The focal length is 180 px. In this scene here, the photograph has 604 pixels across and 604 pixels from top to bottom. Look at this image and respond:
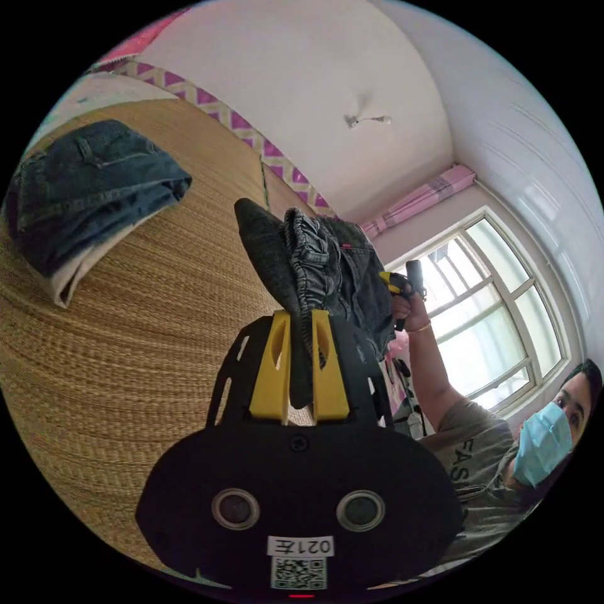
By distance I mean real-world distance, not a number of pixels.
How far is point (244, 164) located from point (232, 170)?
367mm

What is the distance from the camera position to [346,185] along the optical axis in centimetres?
232.6

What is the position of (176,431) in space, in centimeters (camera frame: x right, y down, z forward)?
(-20.7, 20.2, 20.2)

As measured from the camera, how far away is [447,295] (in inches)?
85.47

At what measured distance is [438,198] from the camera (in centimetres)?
212.3

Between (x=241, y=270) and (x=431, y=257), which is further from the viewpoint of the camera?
(x=431, y=257)

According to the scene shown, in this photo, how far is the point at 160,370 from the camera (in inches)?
9.14

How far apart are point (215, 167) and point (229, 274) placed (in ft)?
2.344

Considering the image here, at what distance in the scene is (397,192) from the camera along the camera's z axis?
249.2cm

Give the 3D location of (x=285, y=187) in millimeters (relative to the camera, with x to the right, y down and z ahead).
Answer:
(-220, -1470, 1882)

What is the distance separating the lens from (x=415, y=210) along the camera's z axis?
2.375m

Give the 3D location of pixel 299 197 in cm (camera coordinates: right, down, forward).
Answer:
(-5.9, -154.5, 223.6)

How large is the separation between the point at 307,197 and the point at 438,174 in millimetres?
2548

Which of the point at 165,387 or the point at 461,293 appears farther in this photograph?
the point at 461,293

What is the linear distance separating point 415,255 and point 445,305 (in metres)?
0.923

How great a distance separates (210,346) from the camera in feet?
1.101

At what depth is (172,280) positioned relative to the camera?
31.7 centimetres

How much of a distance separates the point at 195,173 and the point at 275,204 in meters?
0.743

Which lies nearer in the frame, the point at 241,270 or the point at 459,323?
the point at 241,270

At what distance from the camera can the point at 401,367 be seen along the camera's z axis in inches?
83.62

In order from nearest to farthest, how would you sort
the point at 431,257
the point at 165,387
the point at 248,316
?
the point at 165,387 < the point at 248,316 < the point at 431,257

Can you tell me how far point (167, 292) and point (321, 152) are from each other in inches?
101.21

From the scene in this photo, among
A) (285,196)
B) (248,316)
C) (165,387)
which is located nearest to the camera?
(165,387)
